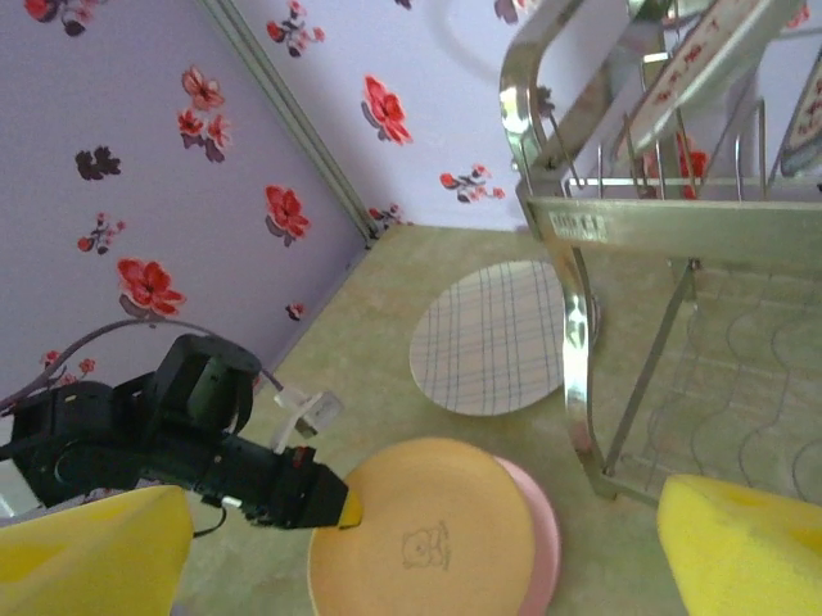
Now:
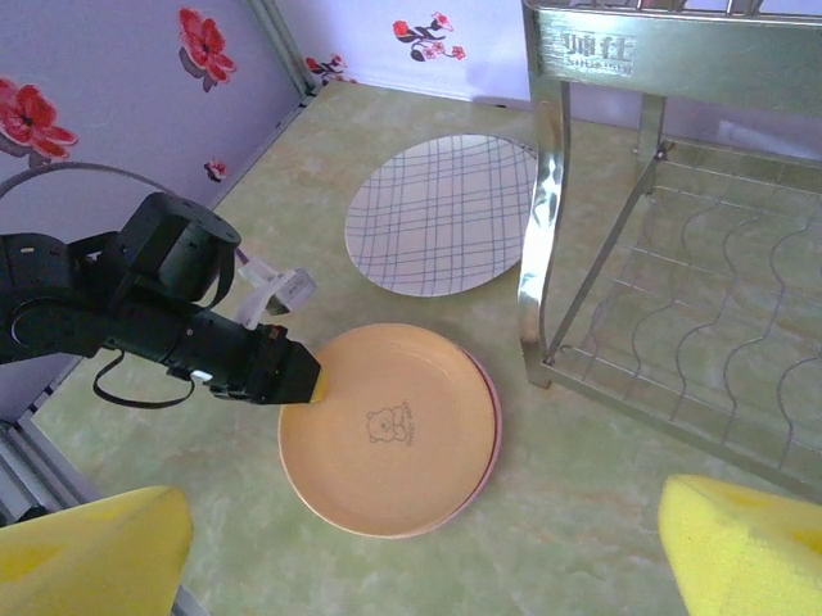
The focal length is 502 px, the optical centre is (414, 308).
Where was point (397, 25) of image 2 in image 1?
[443, 176]
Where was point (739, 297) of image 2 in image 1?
[798, 394]
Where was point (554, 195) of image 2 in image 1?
[581, 323]
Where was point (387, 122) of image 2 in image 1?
[441, 256]
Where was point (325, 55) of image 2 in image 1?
[385, 205]
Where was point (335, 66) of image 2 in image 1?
[394, 212]
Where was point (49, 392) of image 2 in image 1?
hidden
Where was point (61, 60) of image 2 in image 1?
[177, 239]
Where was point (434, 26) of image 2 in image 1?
[475, 174]
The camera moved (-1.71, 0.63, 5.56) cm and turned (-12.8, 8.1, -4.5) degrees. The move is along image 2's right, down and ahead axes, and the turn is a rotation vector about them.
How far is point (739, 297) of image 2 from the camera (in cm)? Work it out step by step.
In image 1: (798, 394)
Lens distortion: small
Without the rotation = (798, 394) rotated by (12.8, -8.1, 4.5) degrees = (688, 302)
Disparity in x = 688 - 739 = -51 px
Pixels from centre = 688 - 414 = 274 px
Depth = (focal length * move right - pixels from centre * move ahead) / disparity = (502 * (-1.71) - 274 * 5.56) / (-51) = (-858.42 - 1523.44) / (-51) = -2381.86 / (-51) = 46.7 cm
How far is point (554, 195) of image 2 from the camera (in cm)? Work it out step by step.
In image 1: (581, 323)
Lens distortion: small
Without the rotation = (581, 323) rotated by (12.8, -8.1, 4.5) degrees = (510, 221)
Disparity in x = 510 - 554 = -44 px
Pixels from centre = 510 - 414 = 96 px
Depth = (focal length * move right - pixels from centre * move ahead) / disparity = (502 * (-1.71) - 96 * 5.56) / (-44) = (-858.42 - 533.76) / (-44) = -1392.18 / (-44) = 31.6 cm
